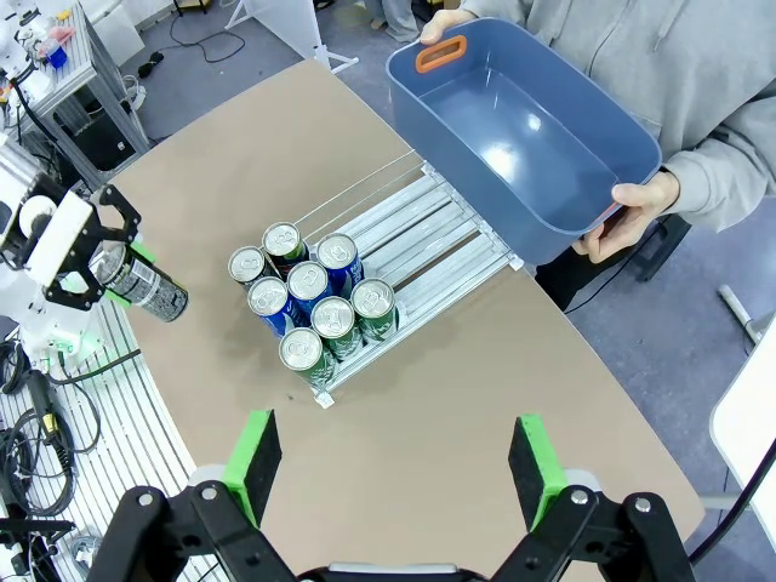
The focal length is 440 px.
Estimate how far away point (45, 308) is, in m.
0.69
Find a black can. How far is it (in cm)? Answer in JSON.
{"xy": [143, 285], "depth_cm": 43.3}
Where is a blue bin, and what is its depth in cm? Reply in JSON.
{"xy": [521, 132], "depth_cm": 51.0}
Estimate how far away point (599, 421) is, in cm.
58.3
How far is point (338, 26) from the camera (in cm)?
216.1
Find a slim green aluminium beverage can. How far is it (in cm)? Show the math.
Position in the image: (372, 300)
Opposite edges: (356, 313), (395, 305)
Size in the image = √((395 - 356)² + (313 - 305)²) = 40 px
Actual size ≈ 4.7 cm
Distance = focal length × actual size / size in the image = 440 × 4.7 / 40 = 51.7 cm
